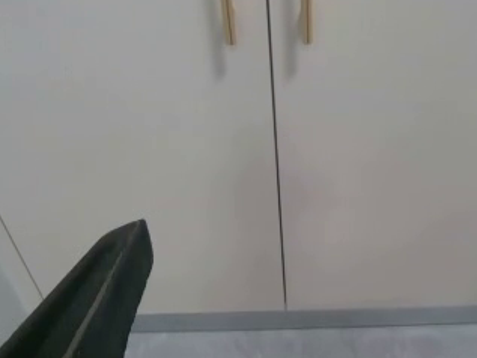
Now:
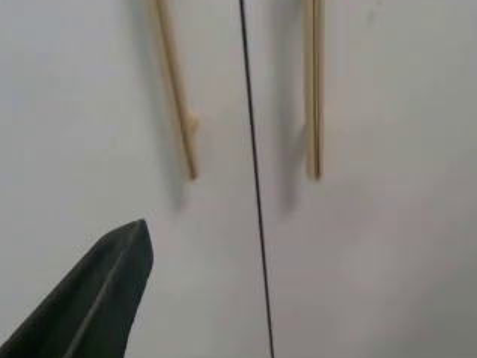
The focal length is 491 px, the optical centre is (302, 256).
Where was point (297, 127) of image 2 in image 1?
[291, 14]
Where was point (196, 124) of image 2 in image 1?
[235, 11]
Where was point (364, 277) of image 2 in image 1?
[335, 126]
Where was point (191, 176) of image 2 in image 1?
[230, 42]
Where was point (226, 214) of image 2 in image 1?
[249, 74]
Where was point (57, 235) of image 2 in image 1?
[147, 88]
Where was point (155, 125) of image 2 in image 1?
[211, 12]
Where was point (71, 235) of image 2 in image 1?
[155, 88]
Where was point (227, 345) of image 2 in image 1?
[246, 182]
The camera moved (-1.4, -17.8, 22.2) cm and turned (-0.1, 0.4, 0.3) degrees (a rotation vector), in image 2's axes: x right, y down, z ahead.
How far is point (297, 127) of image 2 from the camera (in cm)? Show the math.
In image 1: (291, 14)
Lens distortion: small
Without the rotation = (291, 14) rotated by (0.1, -0.4, -0.3) degrees = (286, 13)
Shift in y = 13 - 127 = -114 px
Pixels from centre = 13 - 256 = -243 px
Depth = (focal length * move down - pixels from centre * move ahead) / shift = (491 * (-17.8) - (-243) * 22.2) / (-114) = (-8739.8 - (-5394.6)) / (-114) = -3345.2 / (-114) = 29.3 cm
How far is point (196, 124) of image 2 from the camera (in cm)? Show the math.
In image 1: (235, 11)
Lens distortion: small
Without the rotation = (235, 11) rotated by (0.1, -0.4, -0.3) degrees = (230, 10)
Shift in y = 10 - 124 = -114 px
Pixels from centre = 10 - 256 = -246 px
Depth = (focal length * move down - pixels from centre * move ahead) / shift = (491 * (-17.8) - (-246) * 22.2) / (-114) = (-8739.8 - (-5461.2)) / (-114) = -3278.6 / (-114) = 28.8 cm
